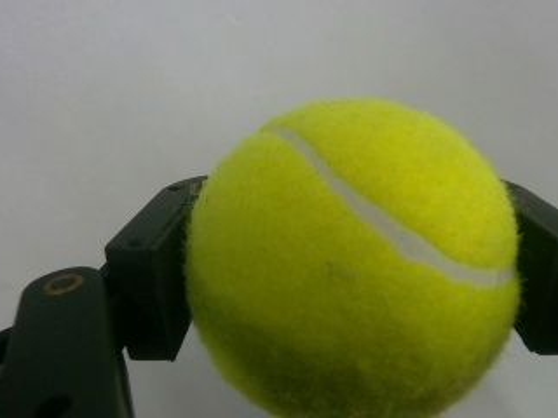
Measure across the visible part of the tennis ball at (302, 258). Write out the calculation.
Actual size: about 6.3 cm
Opposite edges: (187, 258), (513, 258)
Size in the image = 513 - 187 = 326 px
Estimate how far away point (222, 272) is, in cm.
6.8
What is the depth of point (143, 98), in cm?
15.7
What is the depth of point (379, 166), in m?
0.064
